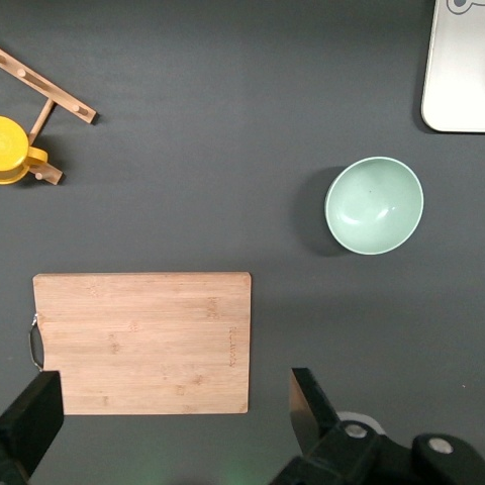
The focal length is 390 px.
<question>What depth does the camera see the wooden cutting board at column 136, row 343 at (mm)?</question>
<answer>616</answer>
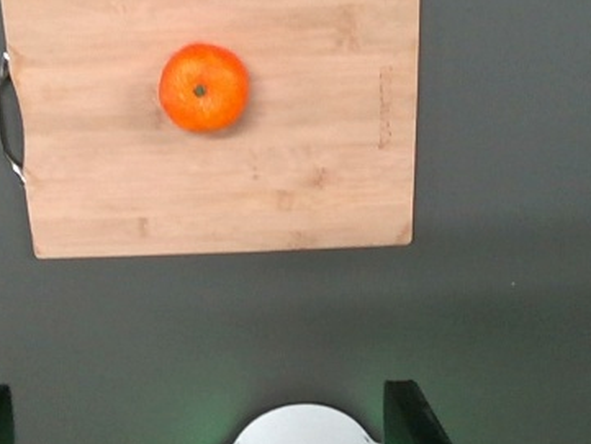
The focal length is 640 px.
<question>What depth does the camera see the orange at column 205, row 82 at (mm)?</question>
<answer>463</answer>
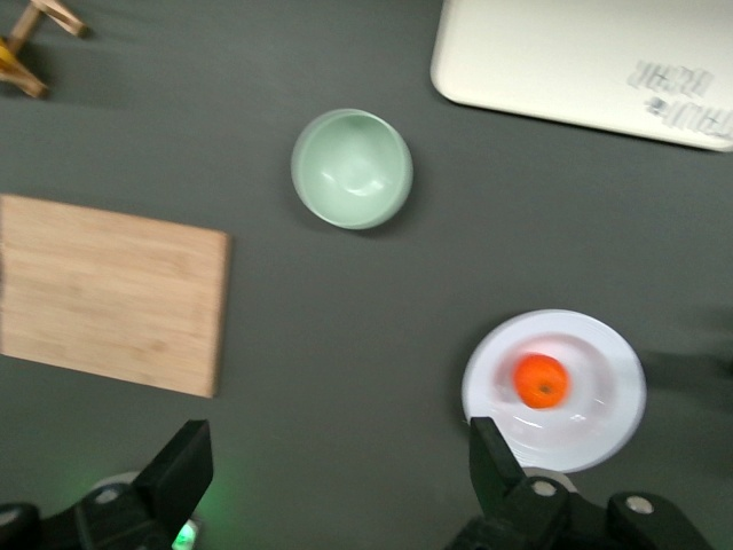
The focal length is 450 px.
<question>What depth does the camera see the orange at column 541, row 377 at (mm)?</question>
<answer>544</answer>
